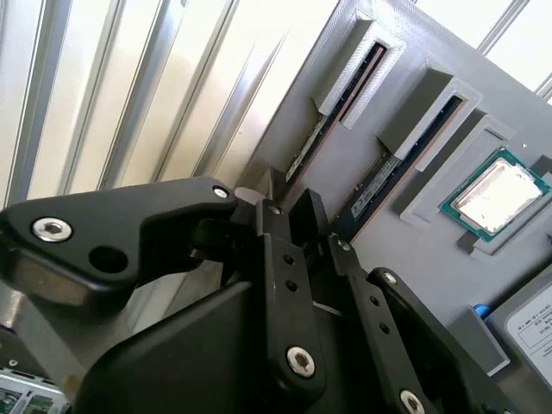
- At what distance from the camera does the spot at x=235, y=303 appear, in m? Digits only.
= 0.077
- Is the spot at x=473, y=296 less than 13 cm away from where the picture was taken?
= no
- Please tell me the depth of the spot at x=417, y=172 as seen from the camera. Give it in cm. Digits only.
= 16.2
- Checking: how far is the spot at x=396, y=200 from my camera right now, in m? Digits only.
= 0.172
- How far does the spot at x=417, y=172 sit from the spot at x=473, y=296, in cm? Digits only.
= 9.6
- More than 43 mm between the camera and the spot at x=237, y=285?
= yes
